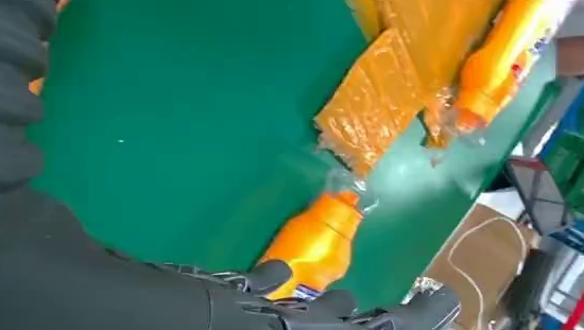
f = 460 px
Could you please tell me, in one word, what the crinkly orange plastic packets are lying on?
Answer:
Table
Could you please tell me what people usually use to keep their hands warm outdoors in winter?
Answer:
Gloves or mittens
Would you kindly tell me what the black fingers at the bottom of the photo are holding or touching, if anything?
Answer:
They are touching an orange bottle.
What's the camera depth reading for the point at <493, 33>, in meters? Answer in JSON.
Answer:
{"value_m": 0.518}
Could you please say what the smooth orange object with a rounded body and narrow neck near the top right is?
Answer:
An orange bottle
Can you tell how far the point at <121, 239> is from the camera, in meters? Answer in JSON.
Answer:
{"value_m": 0.365}
How far away does the point at <580, 42> sit from the point where this was shot, in meters? Answer in JSON.
Answer:
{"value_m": 0.781}
Relative to the camera, is the point at <492, 42> nearer than the point at <524, 242>? Answer in JSON.
Answer:
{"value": true}
